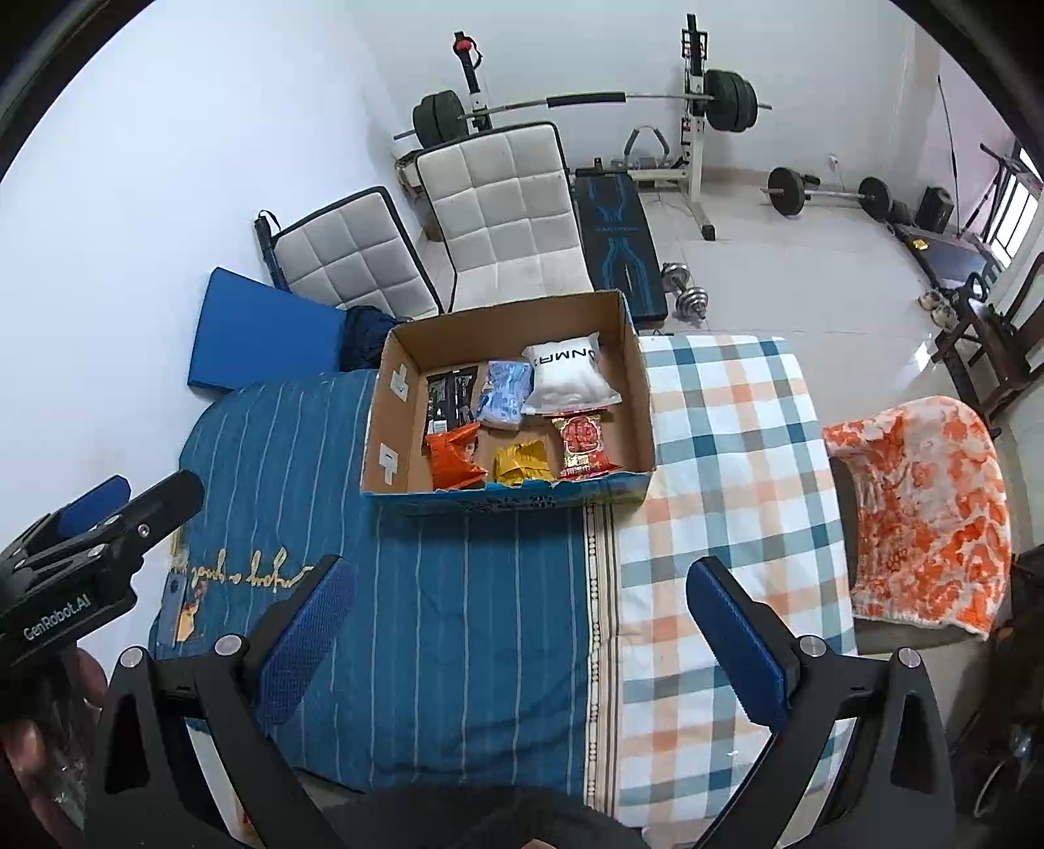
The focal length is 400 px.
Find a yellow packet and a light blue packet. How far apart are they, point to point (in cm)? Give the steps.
Yellow packet: at (520, 462), depth: about 50.1 cm
Light blue packet: at (502, 391), depth: about 55.1 cm
Difference in the image plane: about 9.8 cm
Depth difference = 55.1 - 50.1 = 5.0 cm
Distance = sqrt(difference in the image plane^2 + depth difference^2) = sqrt(9.8^2 + 5.0^2) = 11.0 cm
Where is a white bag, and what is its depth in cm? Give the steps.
Location: (571, 375)
Opposite edges: (559, 341), (573, 414)
Size in pixels = sqrt((573 - 559)^2 + (414 - 341)^2) = 74 px
Physical size: about 10.2 cm
Distance = focal length * physical size / size in pixels = 400 * 10.2 / 74 = 55.1 cm
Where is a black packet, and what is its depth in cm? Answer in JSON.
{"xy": [449, 395], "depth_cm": 59.3}
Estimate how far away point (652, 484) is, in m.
0.493
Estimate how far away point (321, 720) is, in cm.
43.1
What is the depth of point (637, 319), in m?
1.357
